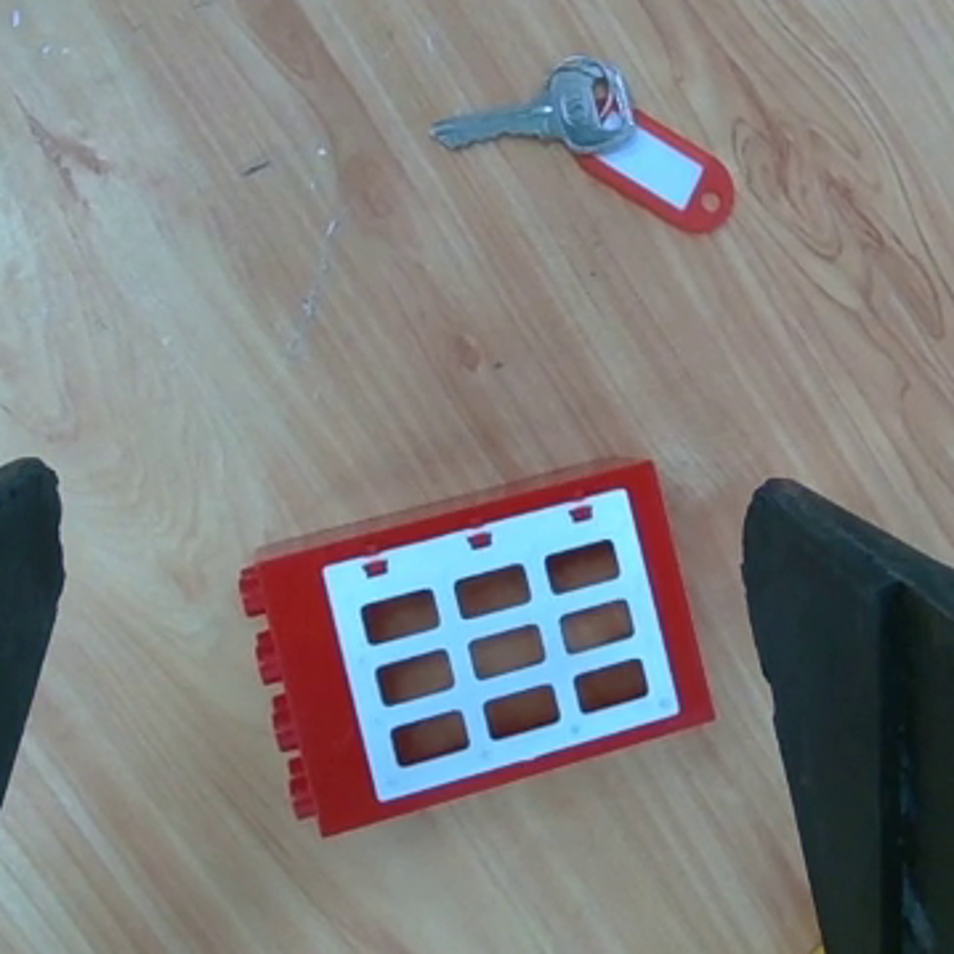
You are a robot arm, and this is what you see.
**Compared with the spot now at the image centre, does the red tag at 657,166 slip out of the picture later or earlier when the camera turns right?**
later

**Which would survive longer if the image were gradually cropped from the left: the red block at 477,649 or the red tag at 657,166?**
the red tag

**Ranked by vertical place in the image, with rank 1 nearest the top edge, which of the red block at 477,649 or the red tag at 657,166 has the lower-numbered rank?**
the red tag

